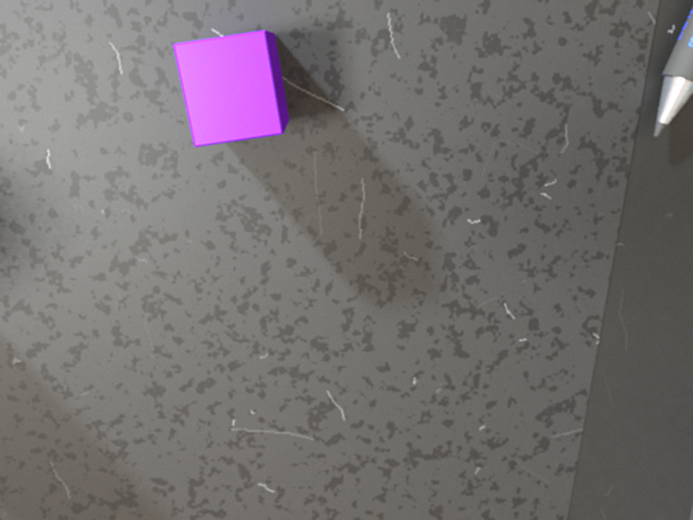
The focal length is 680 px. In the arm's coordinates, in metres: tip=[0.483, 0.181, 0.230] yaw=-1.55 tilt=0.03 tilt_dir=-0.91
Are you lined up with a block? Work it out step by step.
Block: pixel (233, 88)
Spot straight below the gripper: (330, 202)
Error right in the image ≈ -0.031 m
Error up in the image ≈ 0.048 m
Image right, in the arm's axes = (cos(yaw), sin(yaw)) = (cos(-1.55), sin(-1.55)) = (0.021, -1.000)
Image up, in the arm's axes = (-sin(yaw), cos(yaw)) = (1.000, 0.021)
Move = error right × image right + error up × image up = -0.031 × (0.021, -1.000) + 0.048 × (1.000, 0.021) = (0.047, 0.032) m
Target = tip + move = (0.483, 0.181) + (0.047, 0.032) = (0.530, 0.213) m
Distance to move = √(0.047² + 0.032²) = 0.057 m
Lined up (within 0.02 m)? 0.057 ≥ 0.02, so no
